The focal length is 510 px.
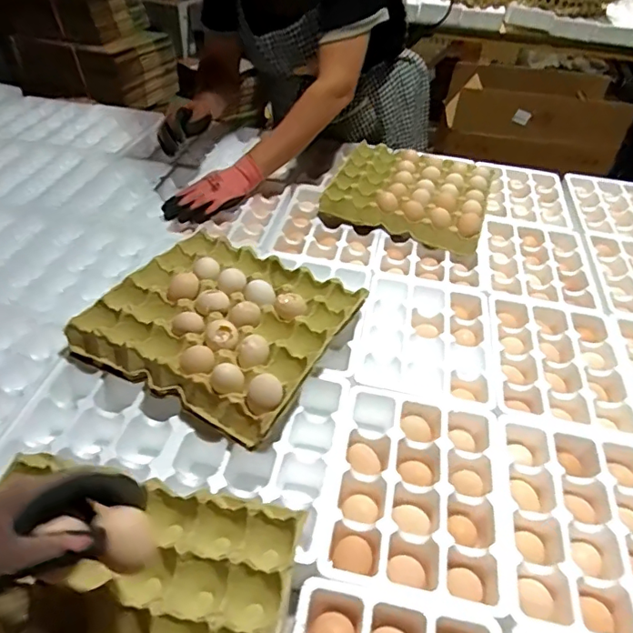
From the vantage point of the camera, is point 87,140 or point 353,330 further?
point 87,140

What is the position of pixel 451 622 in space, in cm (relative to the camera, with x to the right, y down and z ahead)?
(12.5, 28.3, 47.5)

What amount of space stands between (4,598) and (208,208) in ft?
2.142

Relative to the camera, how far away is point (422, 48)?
7.125ft

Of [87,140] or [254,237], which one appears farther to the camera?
[87,140]

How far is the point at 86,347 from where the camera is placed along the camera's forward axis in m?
0.649

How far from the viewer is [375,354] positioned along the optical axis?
72.4 cm

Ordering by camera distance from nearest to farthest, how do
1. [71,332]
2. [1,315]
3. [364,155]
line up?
1. [71,332]
2. [1,315]
3. [364,155]

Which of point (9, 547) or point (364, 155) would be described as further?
point (364, 155)

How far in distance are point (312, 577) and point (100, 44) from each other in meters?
1.295

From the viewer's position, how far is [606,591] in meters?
0.516

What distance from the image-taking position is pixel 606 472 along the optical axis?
0.603 m

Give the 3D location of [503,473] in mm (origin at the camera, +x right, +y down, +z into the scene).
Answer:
(213, 179, 587)

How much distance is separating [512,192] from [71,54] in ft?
3.294

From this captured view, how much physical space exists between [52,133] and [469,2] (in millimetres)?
2088

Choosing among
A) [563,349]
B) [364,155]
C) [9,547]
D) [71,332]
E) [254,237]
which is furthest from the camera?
[364,155]

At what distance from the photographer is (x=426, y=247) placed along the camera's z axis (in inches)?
36.70

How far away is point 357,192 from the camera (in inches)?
37.97

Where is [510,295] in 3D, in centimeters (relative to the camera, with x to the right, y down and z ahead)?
(31.9, -3.5, 84.5)

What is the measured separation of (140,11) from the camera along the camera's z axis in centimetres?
128.6

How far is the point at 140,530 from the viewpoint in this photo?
1.243ft

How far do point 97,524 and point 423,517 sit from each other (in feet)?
1.170

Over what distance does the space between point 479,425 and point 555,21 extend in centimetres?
235.0
